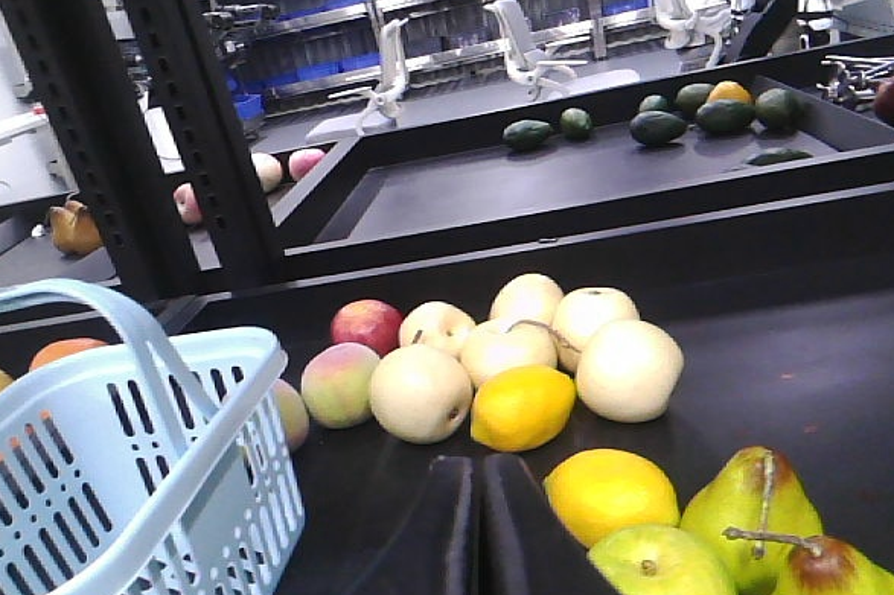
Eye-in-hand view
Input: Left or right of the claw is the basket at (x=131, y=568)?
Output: Left!
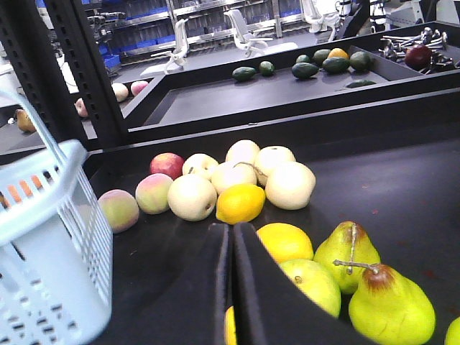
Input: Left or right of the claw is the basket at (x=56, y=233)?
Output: Left!
